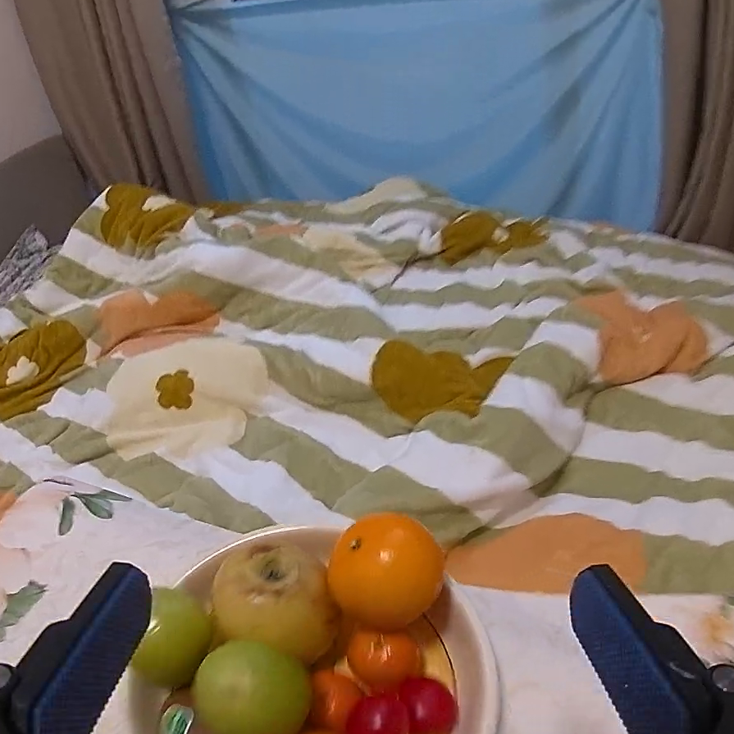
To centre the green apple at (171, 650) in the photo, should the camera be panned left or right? left
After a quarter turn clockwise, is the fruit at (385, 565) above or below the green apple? below
